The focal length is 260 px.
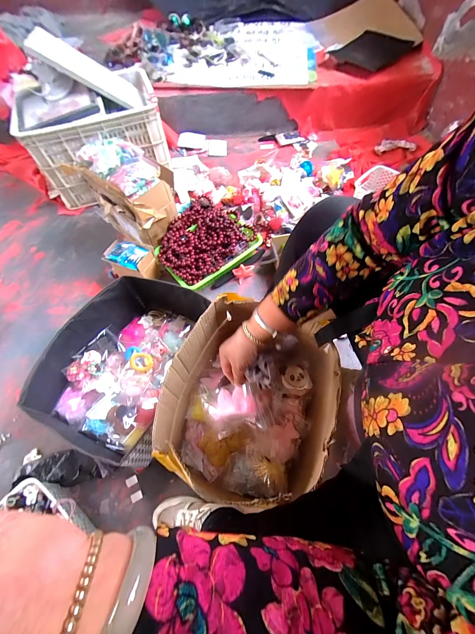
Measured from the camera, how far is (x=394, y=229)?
0.896 ft

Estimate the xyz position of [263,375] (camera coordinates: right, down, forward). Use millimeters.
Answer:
(44, 97, 427)

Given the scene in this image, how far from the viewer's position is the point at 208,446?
576 millimetres

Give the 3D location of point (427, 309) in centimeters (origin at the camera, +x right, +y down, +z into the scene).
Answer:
(16.0, -0.6, 21.9)

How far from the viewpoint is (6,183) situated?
1.340 m

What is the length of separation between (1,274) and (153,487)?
1011 millimetres

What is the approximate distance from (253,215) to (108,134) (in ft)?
2.089

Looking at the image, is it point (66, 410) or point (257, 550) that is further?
point (66, 410)

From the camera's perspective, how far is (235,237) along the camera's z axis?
0.914 m

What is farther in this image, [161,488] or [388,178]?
[388,178]

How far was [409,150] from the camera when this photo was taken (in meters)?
1.231

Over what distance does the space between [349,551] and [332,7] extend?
8.060 feet

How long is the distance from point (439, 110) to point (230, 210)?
1.125 metres

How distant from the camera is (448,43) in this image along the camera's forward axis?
3.784 feet

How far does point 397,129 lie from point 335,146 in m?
0.301

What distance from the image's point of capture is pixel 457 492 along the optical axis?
150mm

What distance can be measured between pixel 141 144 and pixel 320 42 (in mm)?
1158

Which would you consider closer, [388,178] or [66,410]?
[66,410]

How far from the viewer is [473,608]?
12.1 centimetres

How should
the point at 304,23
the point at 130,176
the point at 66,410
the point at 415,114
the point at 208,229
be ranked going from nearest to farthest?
the point at 66,410 < the point at 130,176 < the point at 208,229 < the point at 415,114 < the point at 304,23

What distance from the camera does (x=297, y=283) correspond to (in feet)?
1.190

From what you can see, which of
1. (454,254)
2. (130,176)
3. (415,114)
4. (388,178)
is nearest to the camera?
(454,254)

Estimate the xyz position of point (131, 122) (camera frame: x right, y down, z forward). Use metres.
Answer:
(-0.403, -0.736, 1.005)
